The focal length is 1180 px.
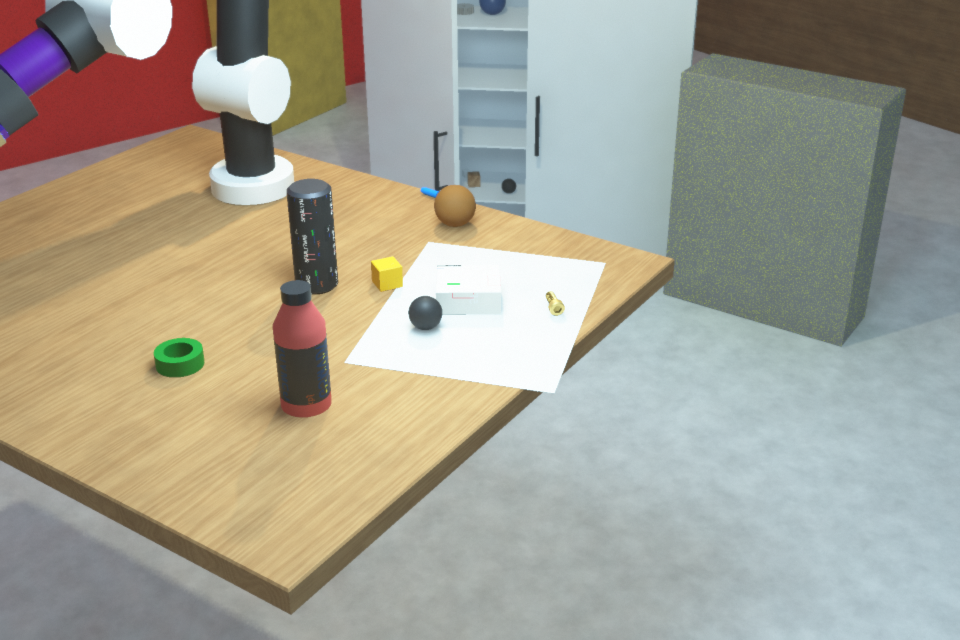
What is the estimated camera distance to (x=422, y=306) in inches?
52.99

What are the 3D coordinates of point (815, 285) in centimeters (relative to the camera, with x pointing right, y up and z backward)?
(77.1, 7.9, -271.9)

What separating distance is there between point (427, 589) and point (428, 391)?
893mm

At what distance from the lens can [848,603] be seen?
202.6 cm

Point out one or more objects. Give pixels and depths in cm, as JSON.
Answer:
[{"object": "can", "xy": [313, 234], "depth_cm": 140.1}, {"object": "box", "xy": [469, 289], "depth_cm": 138.9}]

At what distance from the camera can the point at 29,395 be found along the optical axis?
1.257 metres

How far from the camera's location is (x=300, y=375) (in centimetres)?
119.3

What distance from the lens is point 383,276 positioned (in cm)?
144.0

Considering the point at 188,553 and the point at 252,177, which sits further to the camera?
the point at 252,177

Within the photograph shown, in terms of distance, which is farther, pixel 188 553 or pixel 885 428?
pixel 885 428

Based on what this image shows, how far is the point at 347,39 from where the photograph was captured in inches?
168.59

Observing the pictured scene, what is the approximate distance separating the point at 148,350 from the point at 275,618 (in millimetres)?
817

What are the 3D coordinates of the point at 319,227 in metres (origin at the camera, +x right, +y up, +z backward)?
(-0.190, 0.109, -1.399)

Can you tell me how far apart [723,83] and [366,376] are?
1616 millimetres

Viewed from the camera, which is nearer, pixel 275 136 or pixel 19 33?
pixel 19 33

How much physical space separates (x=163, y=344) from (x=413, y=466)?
348 millimetres

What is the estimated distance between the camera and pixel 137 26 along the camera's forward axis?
1.278m

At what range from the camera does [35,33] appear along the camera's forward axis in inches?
49.49
